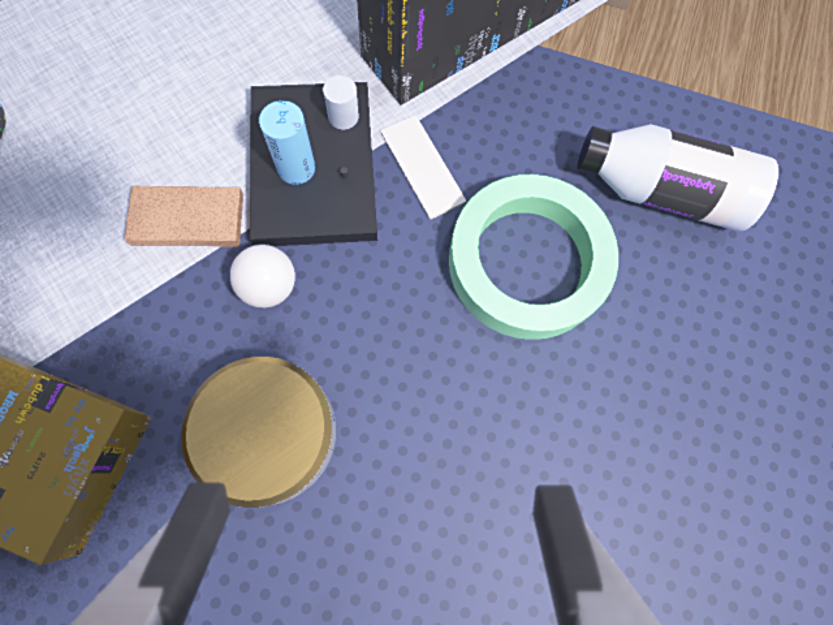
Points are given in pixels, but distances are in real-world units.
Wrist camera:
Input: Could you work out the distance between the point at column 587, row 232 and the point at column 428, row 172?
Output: 11.8 cm.
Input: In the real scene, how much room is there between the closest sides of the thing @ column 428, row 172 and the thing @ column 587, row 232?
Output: 0.7 cm.
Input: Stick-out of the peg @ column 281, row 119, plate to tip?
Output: 5.5 cm.
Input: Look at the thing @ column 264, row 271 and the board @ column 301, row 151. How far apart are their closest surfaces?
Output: 0.9 cm.
